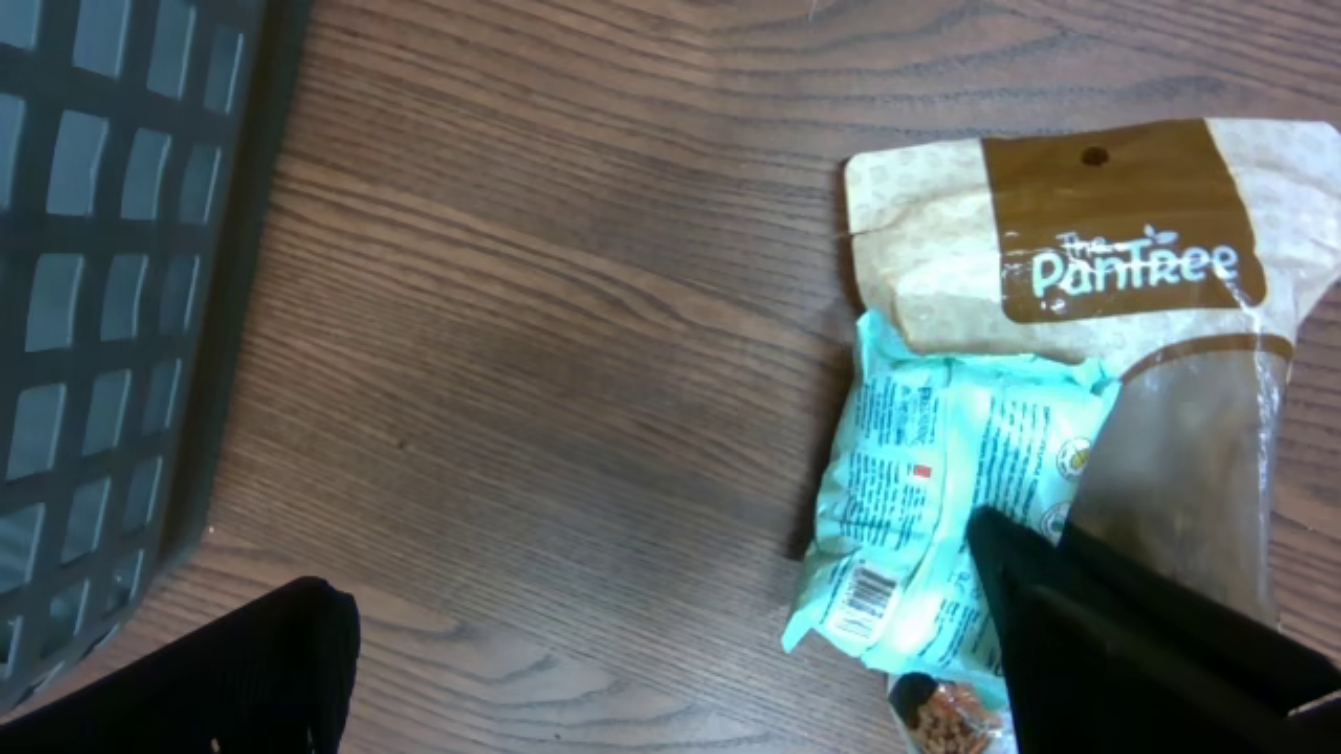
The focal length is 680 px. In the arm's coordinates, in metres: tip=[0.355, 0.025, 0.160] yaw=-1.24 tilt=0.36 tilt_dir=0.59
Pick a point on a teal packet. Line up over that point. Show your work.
Teal packet: at (966, 428)
Where the gripper would land: (712, 418)
Gap right in the picture ≈ 0.079 m
Gap up in the picture ≈ 0.008 m
Picture right, in the arm's axes = (cos(yaw), sin(yaw)) = (cos(-1.24), sin(-1.24)) = (0.325, -0.946)
Picture up, in the arm's axes = (-sin(yaw), cos(yaw)) = (0.946, 0.325)
Move = gap right × picture right + gap up × picture up = 0.079 × (0.325, -0.946) + 0.008 × (0.946, 0.325) = (0.033, -0.072) m
Goal = tip + move = (0.355, 0.025) + (0.033, -0.072) = (0.388, -0.047) m
Distance to move = √(0.033² + (-0.072)²) = 0.079 m
Lined up before the move (within 0.02 m)? 0.079 ≥ 0.02, so no
